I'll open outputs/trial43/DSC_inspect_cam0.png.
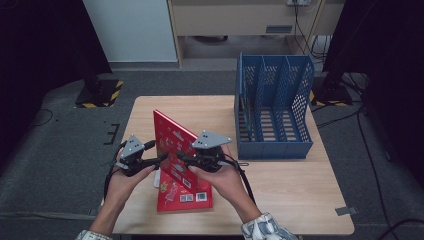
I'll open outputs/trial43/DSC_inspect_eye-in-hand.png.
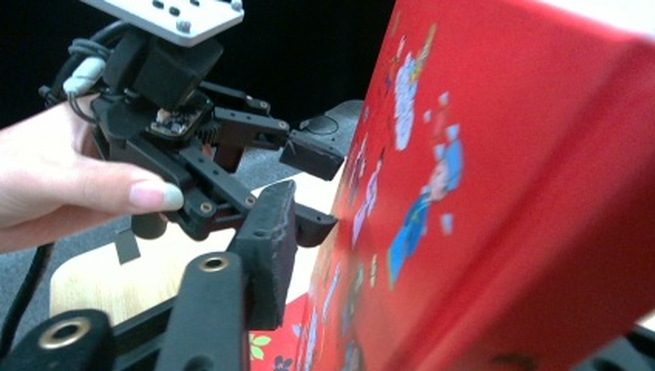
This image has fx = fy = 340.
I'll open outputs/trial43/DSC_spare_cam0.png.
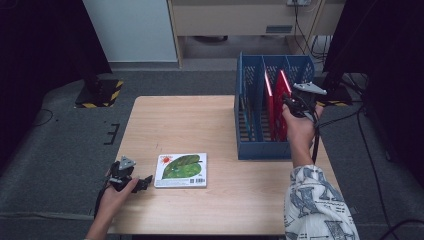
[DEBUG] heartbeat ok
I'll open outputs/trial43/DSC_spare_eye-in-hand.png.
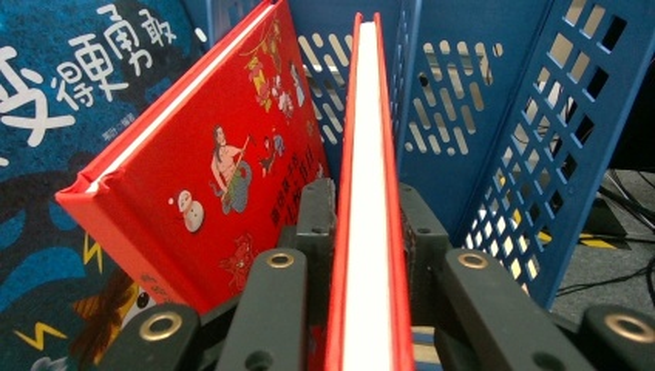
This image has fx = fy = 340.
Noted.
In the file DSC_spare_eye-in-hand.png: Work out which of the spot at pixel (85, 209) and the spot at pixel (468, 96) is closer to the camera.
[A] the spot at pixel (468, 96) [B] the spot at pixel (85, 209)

B

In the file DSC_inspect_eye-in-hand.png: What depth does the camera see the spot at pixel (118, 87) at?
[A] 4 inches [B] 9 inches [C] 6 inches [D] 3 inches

C

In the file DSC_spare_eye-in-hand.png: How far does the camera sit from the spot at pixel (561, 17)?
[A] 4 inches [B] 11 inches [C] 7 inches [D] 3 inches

C

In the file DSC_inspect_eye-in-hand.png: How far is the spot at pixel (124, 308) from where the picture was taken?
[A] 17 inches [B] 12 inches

B

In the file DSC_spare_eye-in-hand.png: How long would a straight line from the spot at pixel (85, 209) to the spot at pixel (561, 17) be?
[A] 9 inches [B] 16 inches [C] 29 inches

A

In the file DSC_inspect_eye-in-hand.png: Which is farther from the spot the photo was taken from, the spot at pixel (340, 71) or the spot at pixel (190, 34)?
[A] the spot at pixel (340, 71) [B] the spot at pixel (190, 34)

A

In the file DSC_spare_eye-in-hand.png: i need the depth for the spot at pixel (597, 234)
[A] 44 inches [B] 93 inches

A

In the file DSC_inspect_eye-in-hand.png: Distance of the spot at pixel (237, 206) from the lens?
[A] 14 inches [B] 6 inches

B

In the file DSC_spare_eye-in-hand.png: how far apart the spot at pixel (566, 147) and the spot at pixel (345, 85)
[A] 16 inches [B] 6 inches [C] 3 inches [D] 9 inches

B

